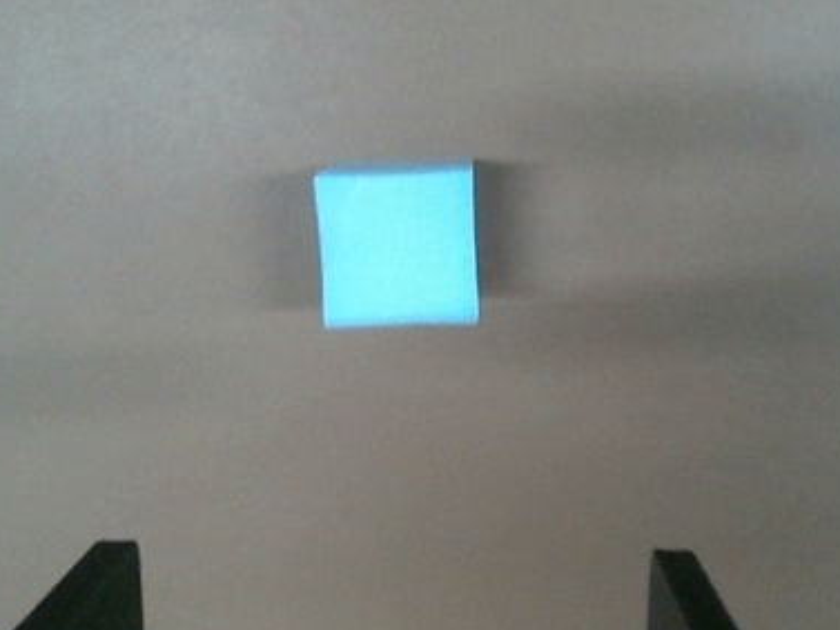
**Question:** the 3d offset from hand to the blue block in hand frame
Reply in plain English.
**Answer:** Move 11 millimetres to the left, 66 millimetres up and 166 millimetres forward.

